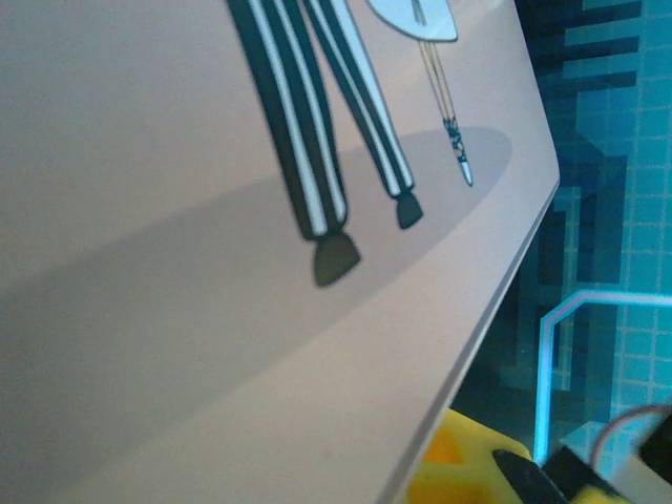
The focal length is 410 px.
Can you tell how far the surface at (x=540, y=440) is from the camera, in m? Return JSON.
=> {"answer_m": 0.611}
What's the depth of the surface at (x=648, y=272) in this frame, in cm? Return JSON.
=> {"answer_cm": 54.6}
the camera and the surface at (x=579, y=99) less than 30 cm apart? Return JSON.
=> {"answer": false}
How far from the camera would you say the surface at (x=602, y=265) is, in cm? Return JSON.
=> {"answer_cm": 56.6}
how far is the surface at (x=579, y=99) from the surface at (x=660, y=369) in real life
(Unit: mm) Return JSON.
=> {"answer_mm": 385}
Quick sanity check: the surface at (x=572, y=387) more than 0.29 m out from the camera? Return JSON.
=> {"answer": true}
